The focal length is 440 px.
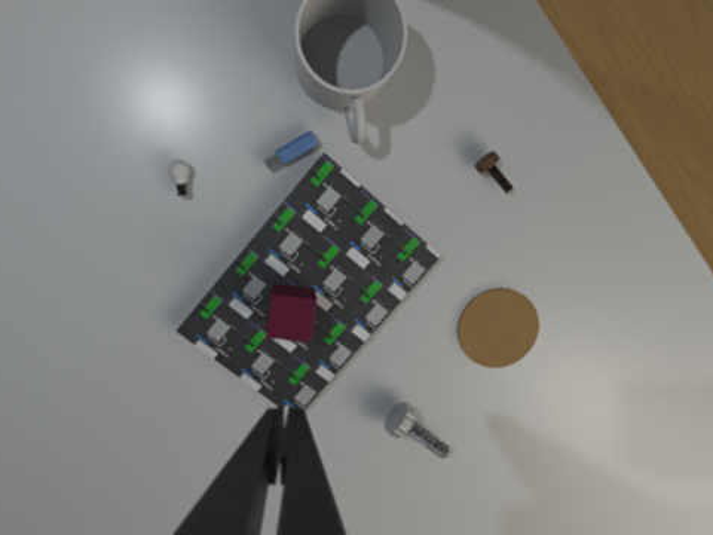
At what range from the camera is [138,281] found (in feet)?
1.438

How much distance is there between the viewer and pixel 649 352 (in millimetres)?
540

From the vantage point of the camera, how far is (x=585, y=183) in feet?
1.602

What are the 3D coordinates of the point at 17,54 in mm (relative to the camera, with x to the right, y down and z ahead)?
(-313, -196, 383)

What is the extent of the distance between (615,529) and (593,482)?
0.258ft

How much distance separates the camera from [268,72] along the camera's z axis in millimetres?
420

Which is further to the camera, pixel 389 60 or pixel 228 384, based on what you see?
pixel 228 384

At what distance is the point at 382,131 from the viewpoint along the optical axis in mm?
446

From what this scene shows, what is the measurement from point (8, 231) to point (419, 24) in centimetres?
45.0

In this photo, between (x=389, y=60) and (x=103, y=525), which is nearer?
(x=389, y=60)

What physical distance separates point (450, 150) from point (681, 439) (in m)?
0.454

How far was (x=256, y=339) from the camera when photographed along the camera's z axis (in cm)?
45.3

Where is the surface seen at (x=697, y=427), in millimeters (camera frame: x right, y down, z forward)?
(409, 193, 569)

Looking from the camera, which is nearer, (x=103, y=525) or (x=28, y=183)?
(x=28, y=183)

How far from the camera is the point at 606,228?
0.502 meters

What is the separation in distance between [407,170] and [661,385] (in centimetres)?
39.9

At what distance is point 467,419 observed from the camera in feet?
1.715
